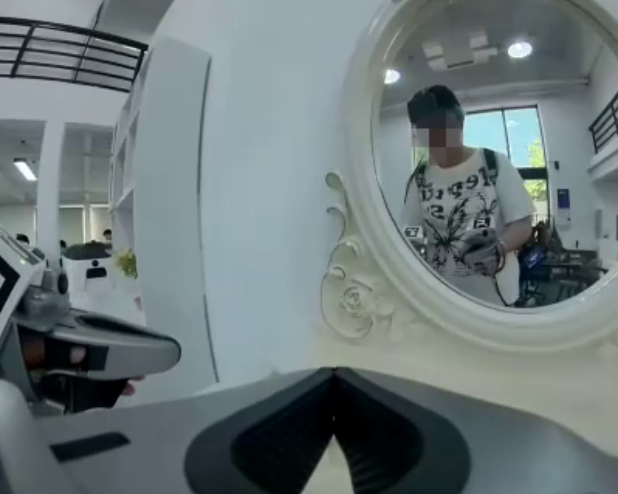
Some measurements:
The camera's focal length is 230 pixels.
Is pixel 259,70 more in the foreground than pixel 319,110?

nope

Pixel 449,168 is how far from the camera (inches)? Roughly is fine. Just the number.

12

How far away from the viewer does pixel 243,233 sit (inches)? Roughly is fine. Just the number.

28

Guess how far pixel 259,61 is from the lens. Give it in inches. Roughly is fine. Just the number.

24

